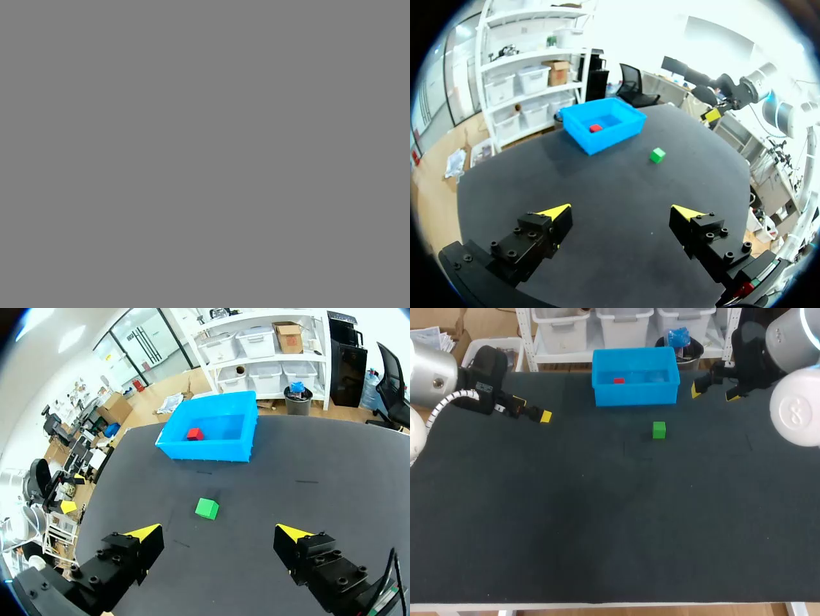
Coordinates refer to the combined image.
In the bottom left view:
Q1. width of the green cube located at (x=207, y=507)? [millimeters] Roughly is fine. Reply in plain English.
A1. The green cube located at (x=207, y=507) is approximately 40 millimeters in width.

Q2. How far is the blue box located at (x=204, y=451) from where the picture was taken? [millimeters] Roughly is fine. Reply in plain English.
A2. The distance from the camera to the blue box located at (x=204, y=451) is 324 millimeters.

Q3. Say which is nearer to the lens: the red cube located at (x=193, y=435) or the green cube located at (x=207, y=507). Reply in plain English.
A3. Between the red cube located at (x=193, y=435) and the green cube located at (x=207, y=507), the one closer to the camera is the green cube.

